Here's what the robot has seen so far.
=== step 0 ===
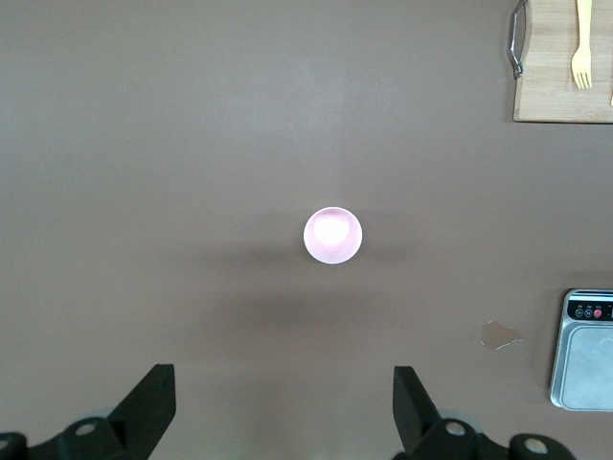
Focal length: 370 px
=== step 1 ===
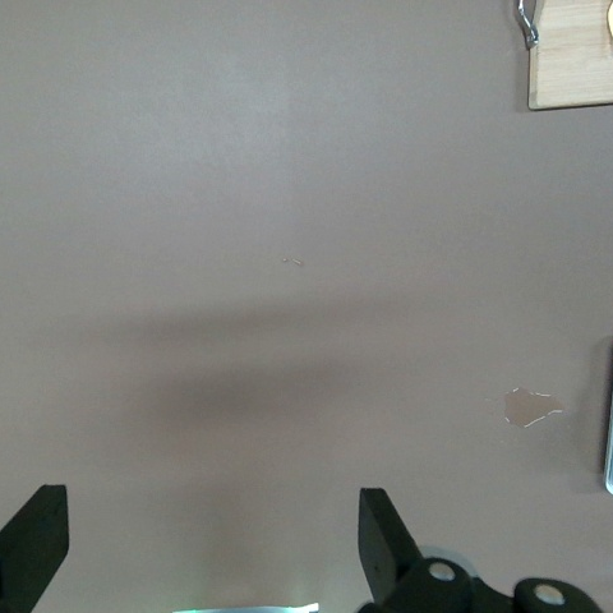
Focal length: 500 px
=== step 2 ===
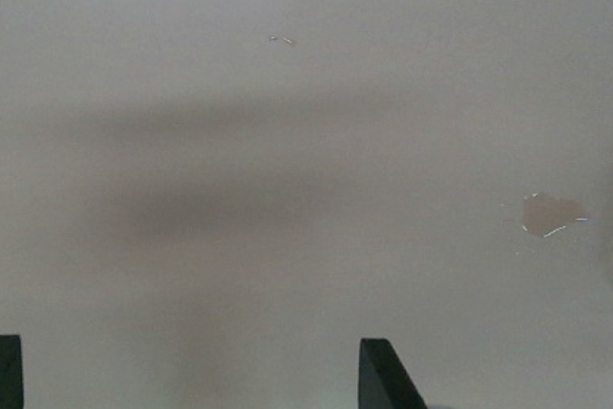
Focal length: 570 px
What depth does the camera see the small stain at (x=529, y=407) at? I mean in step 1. Roughly 23.3 in.
